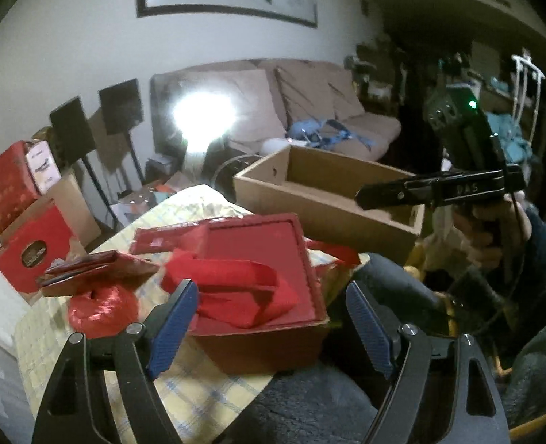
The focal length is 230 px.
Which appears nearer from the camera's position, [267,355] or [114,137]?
[267,355]

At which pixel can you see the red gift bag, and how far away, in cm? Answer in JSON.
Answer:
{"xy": [262, 276], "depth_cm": 19.8}

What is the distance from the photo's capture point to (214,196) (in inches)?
20.24

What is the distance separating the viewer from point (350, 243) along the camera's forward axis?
0.422m

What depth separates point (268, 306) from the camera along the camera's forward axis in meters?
0.176

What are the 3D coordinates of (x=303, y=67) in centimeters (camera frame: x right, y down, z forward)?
(24.7, -124.2, 148.3)

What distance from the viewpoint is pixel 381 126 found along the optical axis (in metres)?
1.693

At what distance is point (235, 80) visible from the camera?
1059 millimetres

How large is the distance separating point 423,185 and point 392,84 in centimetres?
340.0

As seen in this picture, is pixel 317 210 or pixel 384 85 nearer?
pixel 317 210

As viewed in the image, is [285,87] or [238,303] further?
[285,87]

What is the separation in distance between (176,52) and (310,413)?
1508 millimetres

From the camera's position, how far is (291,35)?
60.12 inches

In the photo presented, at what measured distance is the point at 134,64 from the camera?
766mm

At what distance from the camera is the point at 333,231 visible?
0.429 meters

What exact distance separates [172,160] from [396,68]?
11.121 feet

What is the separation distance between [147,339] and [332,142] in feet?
4.303

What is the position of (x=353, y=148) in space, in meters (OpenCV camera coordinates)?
(0.483, -0.439, 1.234)
